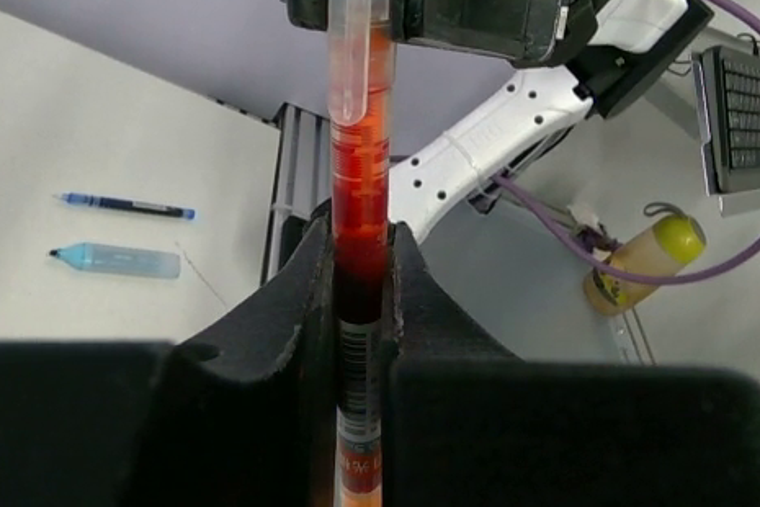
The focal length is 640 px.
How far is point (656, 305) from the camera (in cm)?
117.4
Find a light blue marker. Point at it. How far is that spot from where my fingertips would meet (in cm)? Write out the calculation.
Where the fingertips would meet: at (369, 235), depth ≈ 14.9 cm
Light blue marker: at (90, 257), depth ≈ 51.4 cm
Ahead = object depth − fingertip depth = 51.4 − 14.9 = 36.5 cm
Right of the fingertips ≈ -24.0 cm
Down from the fingertips ≈ 6.1 cm
Distance = √(ahead² + right² + down²) = √(36.5² + (-24.0)² + 6.1²) = 44.1 cm
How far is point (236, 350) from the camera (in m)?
0.076
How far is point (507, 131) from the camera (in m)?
0.509
